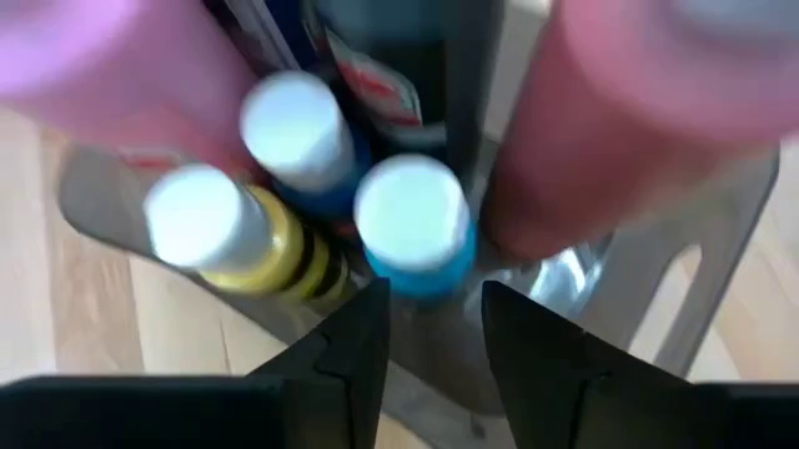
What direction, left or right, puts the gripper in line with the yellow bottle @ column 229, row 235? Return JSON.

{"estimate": "left"}

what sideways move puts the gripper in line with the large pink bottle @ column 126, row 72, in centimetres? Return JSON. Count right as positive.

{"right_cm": -6.6}

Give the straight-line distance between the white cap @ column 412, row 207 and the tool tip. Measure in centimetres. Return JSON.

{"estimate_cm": 2.5}

